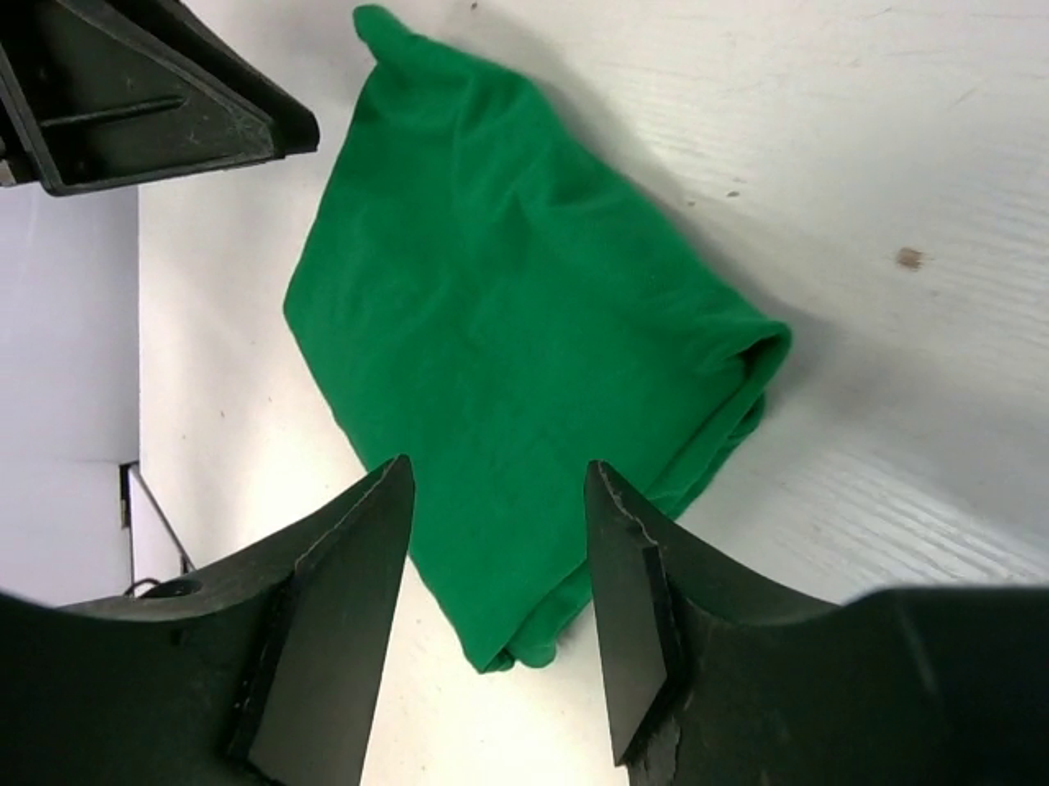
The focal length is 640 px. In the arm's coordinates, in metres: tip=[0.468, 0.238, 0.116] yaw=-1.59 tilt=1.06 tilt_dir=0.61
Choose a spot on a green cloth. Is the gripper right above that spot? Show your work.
Green cloth: pixel (504, 320)
Spot straight below the gripper: (663, 442)
Error right in the picture ~ -0.076 m
Error up in the picture ~ 0.038 m
Picture right, in the arm's axes = (cos(yaw), sin(yaw)) = (cos(-1.59), sin(-1.59)) = (-0.019, -1.000)
Picture up, in the arm's axes = (-sin(yaw), cos(yaw)) = (1.000, -0.019)
Move = error right * picture right + error up * picture up = -0.076 * (-0.019, -1.000) + 0.038 * (1.000, -0.019) = (0.039, 0.075) m
New position = tip + move = (0.468, 0.238) + (0.039, 0.075) = (0.507, 0.313) m
Distance to move = sqrt(0.039**2 + 0.075**2) = 0.085 m
Lined up (within 0.02 m)? 0.085 >= 0.02, so no
